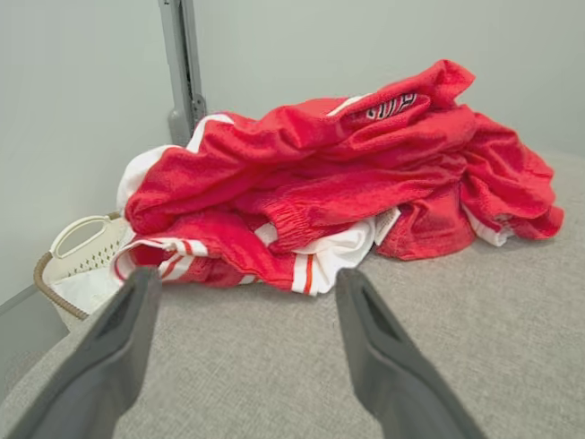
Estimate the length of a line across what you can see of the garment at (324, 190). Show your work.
Actual size ≈ 26.3 cm
Edge pixels: (134, 236), (521, 143)
Size in the image = sqrt((521 - 134)^2 + (236 - 143)^2) = 398 px
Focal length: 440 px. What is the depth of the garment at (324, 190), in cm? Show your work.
Depth = focal length * actual size / size in the image = 440 * 26.3 / 398 = 29.1 cm
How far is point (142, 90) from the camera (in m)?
0.801
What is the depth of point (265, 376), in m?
0.230
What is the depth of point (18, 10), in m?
0.564
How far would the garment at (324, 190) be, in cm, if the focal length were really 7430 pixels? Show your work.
Depth = focal length * actual size / size in the image = 7430 * 26.3 / 398 = 491.0 cm
